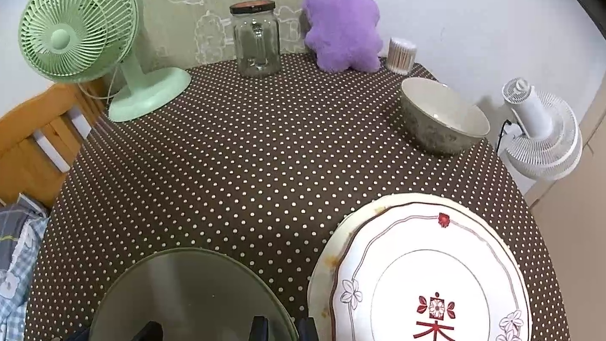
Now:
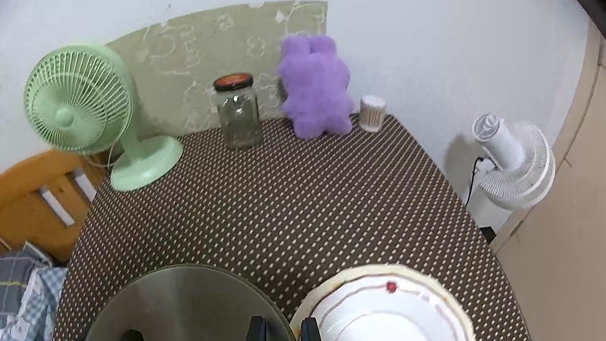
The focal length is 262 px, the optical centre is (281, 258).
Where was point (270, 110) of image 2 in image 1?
[289, 44]
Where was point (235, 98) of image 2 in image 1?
[254, 21]
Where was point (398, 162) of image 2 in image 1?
hidden
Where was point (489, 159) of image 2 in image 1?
[518, 125]
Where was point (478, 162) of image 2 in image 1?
[505, 125]
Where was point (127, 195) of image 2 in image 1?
[125, 125]
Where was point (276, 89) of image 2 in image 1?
[297, 23]
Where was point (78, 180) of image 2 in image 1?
[75, 121]
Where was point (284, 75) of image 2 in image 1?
[308, 5]
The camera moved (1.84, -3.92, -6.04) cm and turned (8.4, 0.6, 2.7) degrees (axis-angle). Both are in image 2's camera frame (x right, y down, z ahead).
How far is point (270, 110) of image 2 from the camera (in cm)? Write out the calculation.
Match in image 1: (289, 44)
Lens distortion: too large to triangulate
Estimated depth ≈ 52.9 cm
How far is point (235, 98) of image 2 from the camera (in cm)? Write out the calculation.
Match in image 1: (254, 21)
Lens distortion: too large to triangulate
Estimated depth ≈ 37.9 cm
